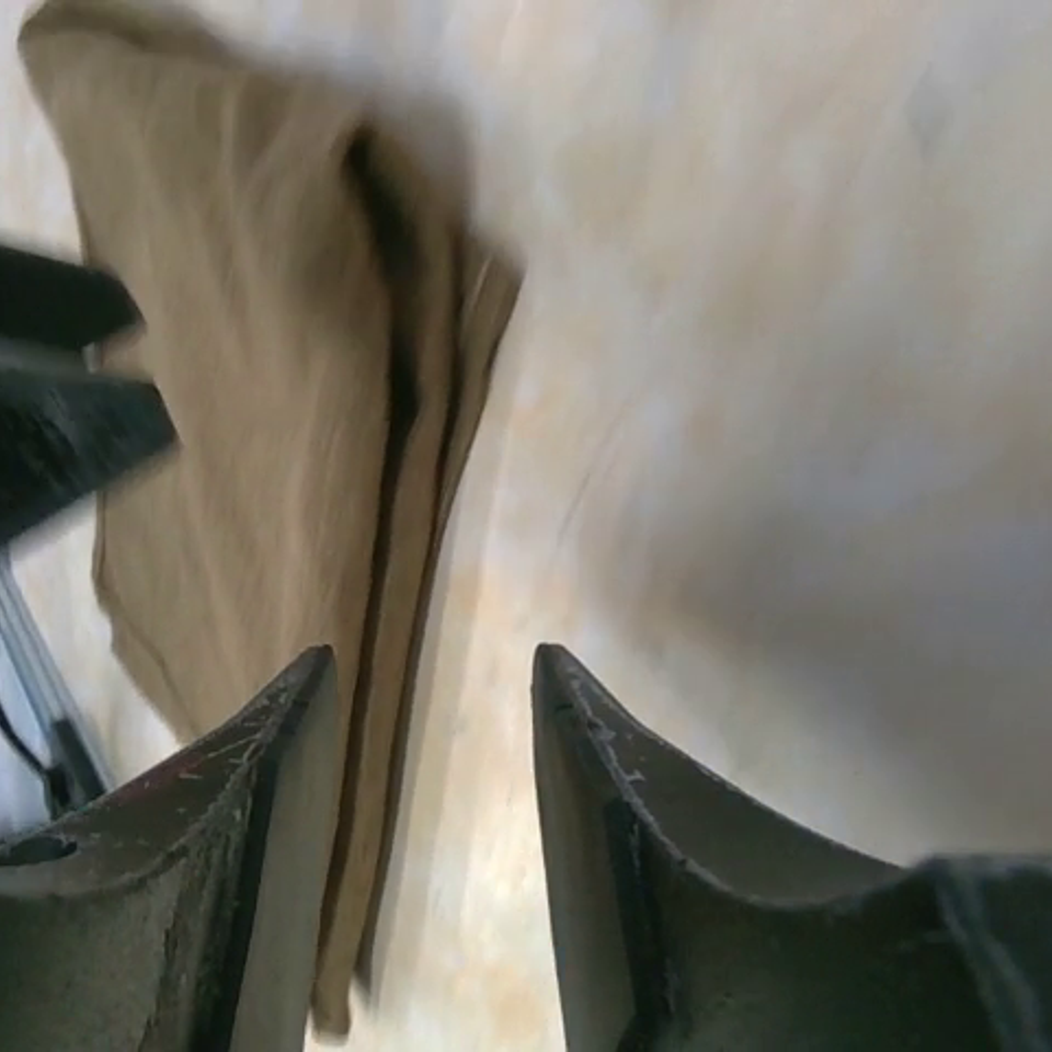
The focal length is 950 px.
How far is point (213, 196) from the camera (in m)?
0.218
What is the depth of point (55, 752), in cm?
57.1
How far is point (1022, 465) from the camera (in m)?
0.102
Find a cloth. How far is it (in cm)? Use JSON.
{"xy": [288, 250], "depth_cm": 17.2}
